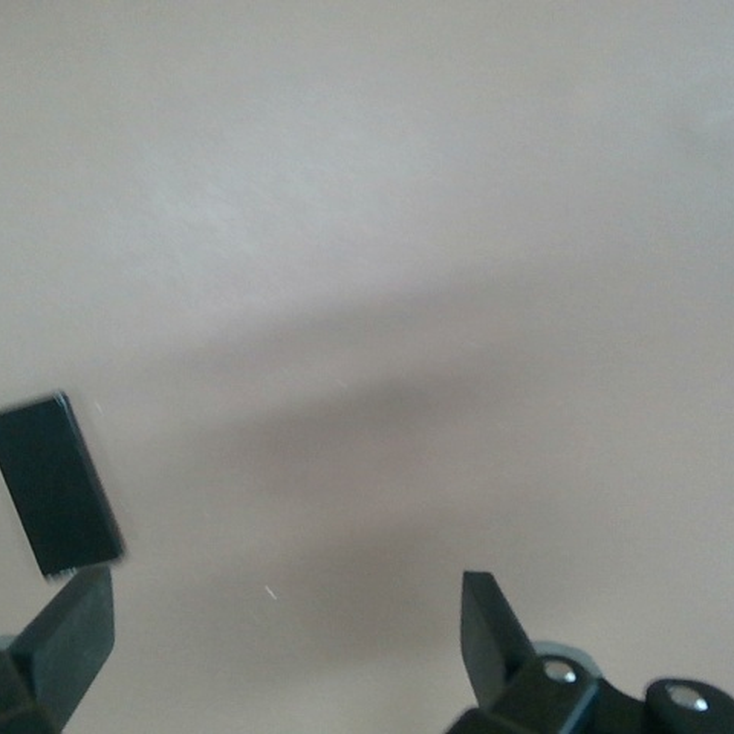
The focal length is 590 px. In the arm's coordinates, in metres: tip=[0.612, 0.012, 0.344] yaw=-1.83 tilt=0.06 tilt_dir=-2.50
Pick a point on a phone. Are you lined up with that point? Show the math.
Phone: pixel (34, 436)
Where the gripper would land: (296, 376)
Gap right in the picture ≈ -0.224 m
Gap up in the picture ≈ -0.047 m
Picture right, in the arm's axes = (cos(yaw), sin(yaw)) = (cos(-1.83), sin(-1.83)) = (-0.256, -0.967)
Picture up, in the arm's axes = (-sin(yaw), cos(yaw)) = (0.967, -0.256)
Move = gap right × picture right + gap up × picture up = -0.224 × (-0.256, -0.967) + (-0.047) × (0.967, -0.256) = (0.012, 0.229) m
Target = tip + move = (0.612, 0.012) + (0.012, 0.229) = (0.624, 0.241) m
Length of the move = √(0.012² + 0.229²) = 0.229 m
Lined up (within 0.02 m)? 0.229 ≥ 0.02, so no
